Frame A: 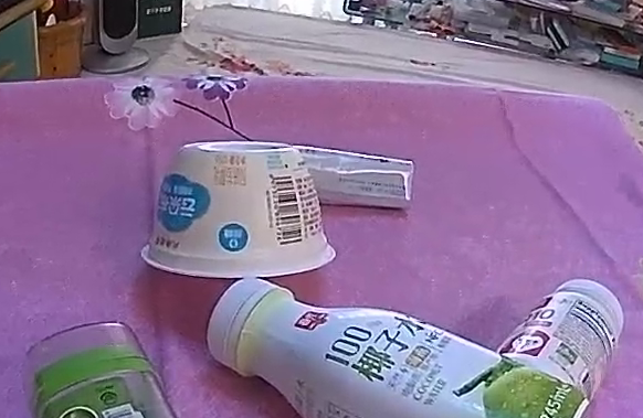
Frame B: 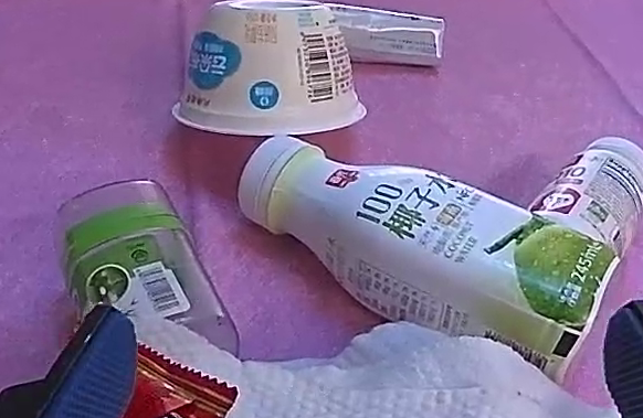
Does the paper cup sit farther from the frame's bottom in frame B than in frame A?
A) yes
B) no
A
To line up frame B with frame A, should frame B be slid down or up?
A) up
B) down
B
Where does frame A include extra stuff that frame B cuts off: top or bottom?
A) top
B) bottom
A
